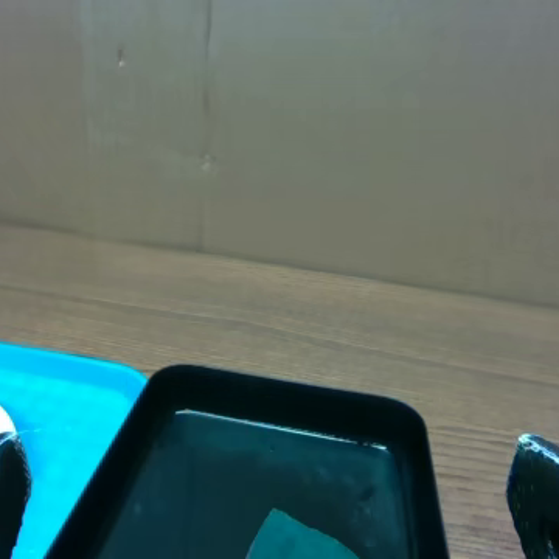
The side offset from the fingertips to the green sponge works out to 0.6 inches to the right.
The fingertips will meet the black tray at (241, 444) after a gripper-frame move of 0.7 inches to the left, 7.1 inches down and 7.8 inches forward.
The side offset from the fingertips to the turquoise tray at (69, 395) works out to 5.9 inches to the left.
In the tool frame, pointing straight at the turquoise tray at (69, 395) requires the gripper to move down.
